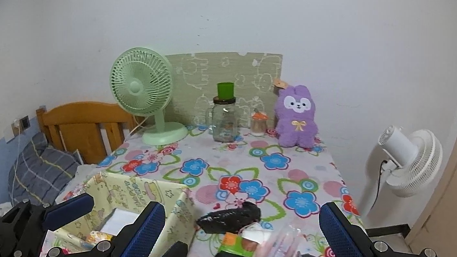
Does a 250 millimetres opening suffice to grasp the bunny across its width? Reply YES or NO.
YES
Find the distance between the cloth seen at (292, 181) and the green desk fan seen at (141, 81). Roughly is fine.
488 millimetres
